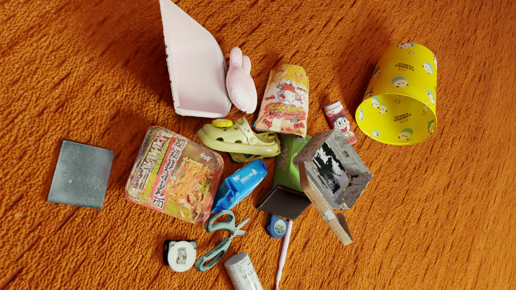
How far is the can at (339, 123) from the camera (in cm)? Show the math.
Endpoints: (333, 102), (351, 144)
Actual size ≈ 13.7 cm
Size in pixels = √((351 − 333)² + (144 − 102)²) = 46 px
Focal length ≈ 370 px
Distance from the camera = focal length × actual size / size in pixels = 370 × 13.7 / 46 = 110.2 cm
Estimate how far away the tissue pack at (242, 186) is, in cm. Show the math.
Endpoints: (210, 212), (266, 167)
Actual size ≈ 16.1 cm
Size in pixels = √((266 − 210)² + (212 − 167)²) = 72 px
Distance from the camera = focal length × actual size / size in pixels = 370 × 16.1 / 72 = 82.7 cm
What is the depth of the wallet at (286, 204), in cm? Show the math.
Endpoints: (256, 207), (311, 203)
Actual size ≈ 13.6 cm
Size in pixels = √((311 − 256)² + (207 − 203)²) = 55 px
Distance from the camera = focal length × actual size / size in pixels = 370 × 13.6 / 55 = 91.5 cm
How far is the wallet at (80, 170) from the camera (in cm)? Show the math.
Endpoints: (88, 144), (74, 205)
Actual size ≈ 11.9 cm
Size in pixels = √((88 − 74)² + (205 − 144)²) = 63 px
Distance from the camera = focal length × actual size / size in pixels = 370 × 11.9 / 63 = 69.9 cm
